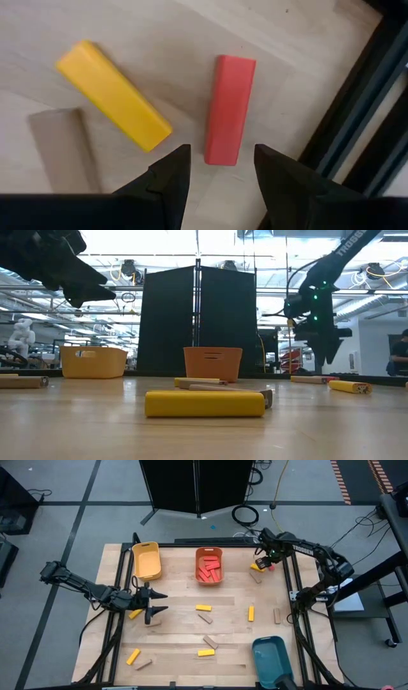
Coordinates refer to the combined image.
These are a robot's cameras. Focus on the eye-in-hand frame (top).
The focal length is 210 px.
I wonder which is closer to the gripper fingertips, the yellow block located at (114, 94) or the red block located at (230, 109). The red block
